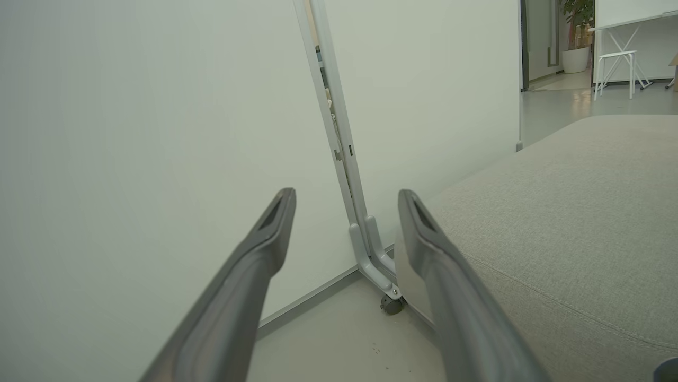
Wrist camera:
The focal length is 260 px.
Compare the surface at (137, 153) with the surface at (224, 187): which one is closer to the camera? surface at (137, 153)
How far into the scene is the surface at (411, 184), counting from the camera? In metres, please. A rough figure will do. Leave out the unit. 0.98
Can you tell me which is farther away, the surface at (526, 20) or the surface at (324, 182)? surface at (526, 20)
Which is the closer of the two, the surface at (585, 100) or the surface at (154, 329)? surface at (154, 329)
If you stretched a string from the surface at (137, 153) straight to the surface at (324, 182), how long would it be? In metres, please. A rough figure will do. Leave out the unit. 0.47
